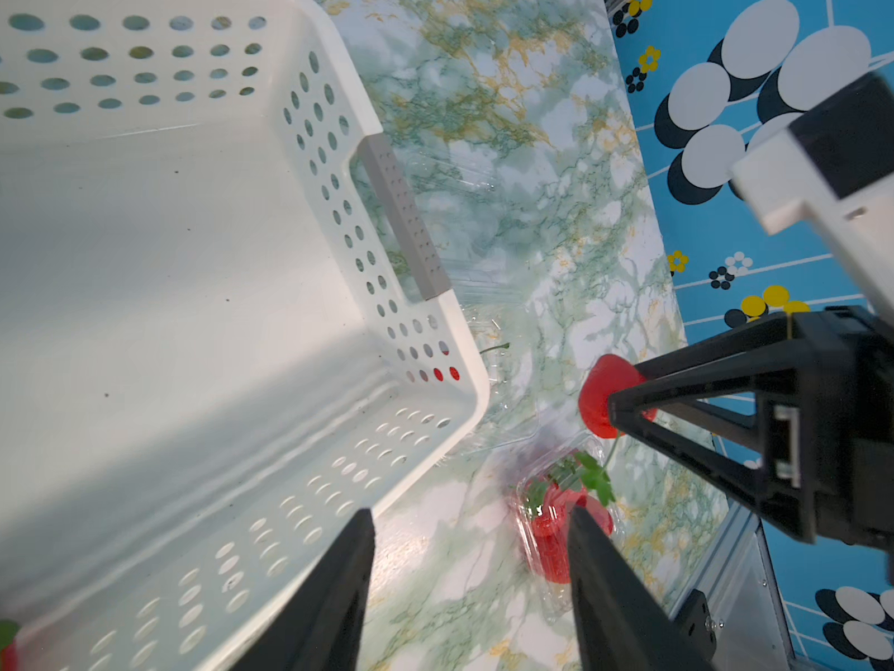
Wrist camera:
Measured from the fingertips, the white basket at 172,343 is 18.1 cm away.
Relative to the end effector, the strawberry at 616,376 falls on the right.
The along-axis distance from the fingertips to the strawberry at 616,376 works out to 10.2 cm.
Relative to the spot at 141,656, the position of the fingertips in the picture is higher.
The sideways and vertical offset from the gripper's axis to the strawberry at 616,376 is 8.1 cm to the right and 2.8 cm down.
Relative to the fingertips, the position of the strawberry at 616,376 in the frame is higher.
